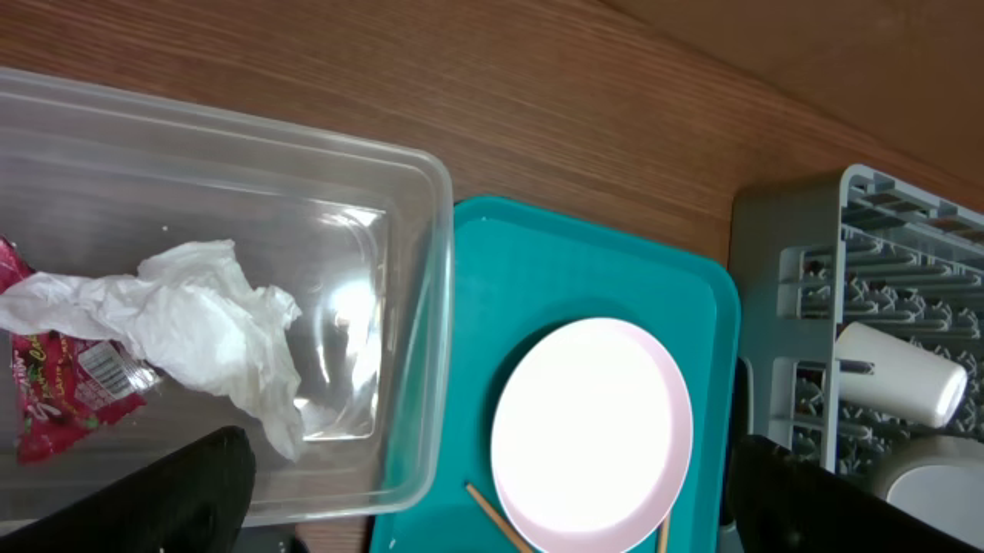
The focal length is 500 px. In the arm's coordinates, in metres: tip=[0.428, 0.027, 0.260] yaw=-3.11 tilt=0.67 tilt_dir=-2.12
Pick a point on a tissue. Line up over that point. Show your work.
Tissue: pixel (186, 315)
Where the gripper would land: (336, 360)
Error right in the image ≈ -0.082 m
Error up in the image ≈ 0.028 m
Image right, in the arm's axes = (cos(yaw), sin(yaw)) = (cos(-3.11), sin(-3.11)) = (-1.000, -0.032)
Image up, in the arm's axes = (-sin(yaw), cos(yaw)) = (0.032, -1.000)
Move = error right * image right + error up * image up = -0.082 * (-1.000, -0.032) + 0.028 * (0.032, -1.000) = (0.083, -0.025) m
New position = tip + move = (0.428, 0.027) + (0.083, -0.025) = (0.511, 0.002) m
Length of the move = sqrt(0.083^2 + (-0.025)^2) = 0.087 m
Lined up to begin with (within 0.02 m)? 0.087 >= 0.02, so no
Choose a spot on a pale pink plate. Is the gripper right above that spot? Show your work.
Pale pink plate: pixel (592, 427)
Where the gripper would land: (336, 360)
Error right in the image ≈ 0.203 m
Error up in the image ≈ -0.058 m
Image right, in the arm's axes = (cos(yaw), sin(yaw)) = (cos(-3.11), sin(-3.11)) = (-1.000, -0.032)
Image up, in the arm's axes = (-sin(yaw), cos(yaw)) = (0.032, -1.000)
Move = error right * image right + error up * image up = 0.203 * (-1.000, -0.032) + (-0.058) * (0.032, -1.000) = (-0.205, 0.052) m
New position = tip + move = (0.428, 0.027) + (-0.205, 0.052) = (0.223, 0.079) m
Length of the move = sqrt((-0.205)^2 + 0.052^2) = 0.211 m
Lined up (within 0.02 m)? 0.211 >= 0.02, so no
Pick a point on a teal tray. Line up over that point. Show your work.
Teal tray: pixel (551, 271)
Where the gripper would land: (336, 360)
Error right in the image ≈ 0.164 m
Error up in the image ≈ 0.069 m
Image right, in the arm's axes = (cos(yaw), sin(yaw)) = (cos(-3.11), sin(-3.11)) = (-1.000, -0.032)
Image up, in the arm's axes = (-sin(yaw), cos(yaw)) = (0.032, -1.000)
Move = error right * image right + error up * image up = 0.164 * (-1.000, -0.032) + 0.069 * (0.032, -1.000) = (-0.162, -0.074) m
New position = tip + move = (0.428, 0.027) + (-0.162, -0.074) = (0.266, -0.047) m
Length of the move = sqrt((-0.162)^2 + (-0.074)^2) = 0.178 m
Lined up to begin with (within 0.02 m)? 0.178 >= 0.02, so no
